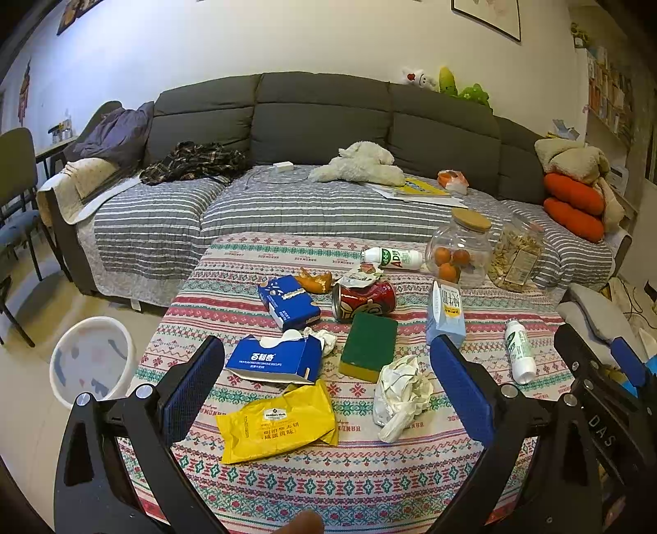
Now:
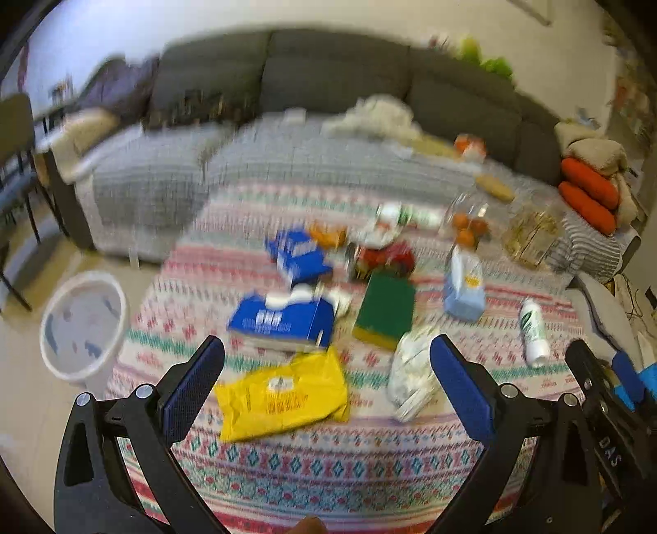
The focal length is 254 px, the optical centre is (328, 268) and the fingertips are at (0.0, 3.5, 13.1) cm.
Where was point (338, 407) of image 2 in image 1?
[327, 432]
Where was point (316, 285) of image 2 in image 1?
[304, 327]
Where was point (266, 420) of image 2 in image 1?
[262, 445]
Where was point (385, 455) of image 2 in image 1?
[374, 474]
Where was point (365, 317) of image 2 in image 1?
[350, 352]
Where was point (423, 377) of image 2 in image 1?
[403, 401]
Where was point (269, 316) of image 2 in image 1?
[263, 353]
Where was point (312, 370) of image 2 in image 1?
[303, 400]
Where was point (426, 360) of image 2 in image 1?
[405, 385]
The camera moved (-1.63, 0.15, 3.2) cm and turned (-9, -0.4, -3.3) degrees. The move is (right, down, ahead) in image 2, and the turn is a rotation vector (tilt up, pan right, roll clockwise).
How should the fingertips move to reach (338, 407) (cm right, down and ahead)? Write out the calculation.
In image 1: (327, 432)
Lens distortion: too large to triangulate
Estimated depth ~ 20.2 cm
Right of the camera ~ 0.8 cm
Down from the camera ~ 12.4 cm
From the fingertips = (right, down, depth) - fingertips = (0.8, 12.4, 20.2) - (0.0, 3.5, 13.1) = (0.8, 8.9, 7.1) cm
Between the fingers? no
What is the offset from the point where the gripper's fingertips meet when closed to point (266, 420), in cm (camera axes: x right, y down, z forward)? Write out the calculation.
In image 1: (262, 445)
Lens distortion: too large to triangulate
Estimated depth ~ 18.4 cm
Right of the camera ~ -5.3 cm
Down from the camera ~ 13.0 cm
From the fingertips = (right, down, depth) - fingertips = (-5.3, 13.0, 18.4) - (0.0, 3.5, 13.1) = (-5.3, 9.5, 5.3) cm
Between the fingers? no
